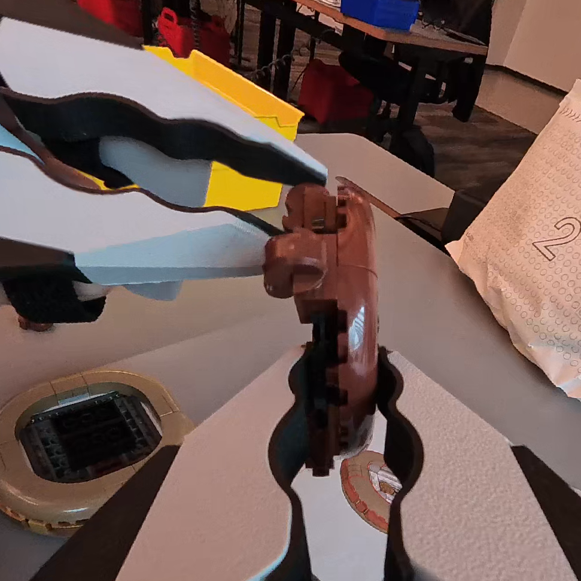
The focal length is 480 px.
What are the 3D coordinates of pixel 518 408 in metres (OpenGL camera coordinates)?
(0.183, -0.093, -0.354)

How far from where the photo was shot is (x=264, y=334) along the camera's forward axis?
1.282 ft

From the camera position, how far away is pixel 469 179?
3166 millimetres

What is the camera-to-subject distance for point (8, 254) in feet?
0.467

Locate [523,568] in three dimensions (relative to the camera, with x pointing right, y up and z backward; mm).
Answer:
(34, -40, -60)

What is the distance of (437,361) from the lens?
39.2 centimetres

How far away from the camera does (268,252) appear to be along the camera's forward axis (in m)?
0.111

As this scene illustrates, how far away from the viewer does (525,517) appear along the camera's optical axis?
0.068 metres

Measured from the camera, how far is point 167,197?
206 millimetres

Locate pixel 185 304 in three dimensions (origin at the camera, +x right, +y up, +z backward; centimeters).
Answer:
(-8.1, -1.5, -41.1)

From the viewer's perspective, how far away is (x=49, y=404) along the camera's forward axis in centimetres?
27.6

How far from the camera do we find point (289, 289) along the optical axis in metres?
0.114
